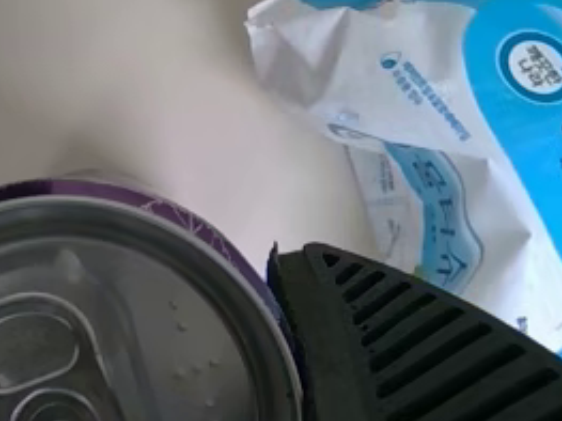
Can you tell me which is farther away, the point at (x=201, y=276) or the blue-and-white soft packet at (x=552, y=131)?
The blue-and-white soft packet at (x=552, y=131).
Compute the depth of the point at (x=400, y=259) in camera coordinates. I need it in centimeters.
Approximately 25.1 cm.
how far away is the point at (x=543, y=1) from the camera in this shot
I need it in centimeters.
Approximately 22.3 cm.
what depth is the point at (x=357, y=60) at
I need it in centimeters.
Approximately 21.2 cm.
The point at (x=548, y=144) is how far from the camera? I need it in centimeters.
Approximately 20.7 cm.
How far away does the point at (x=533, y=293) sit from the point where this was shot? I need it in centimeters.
Approximately 20.9 cm.
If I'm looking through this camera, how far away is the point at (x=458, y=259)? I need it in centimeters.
Approximately 22.4 cm.
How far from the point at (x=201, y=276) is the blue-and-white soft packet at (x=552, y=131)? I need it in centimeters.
Approximately 13.6 cm.
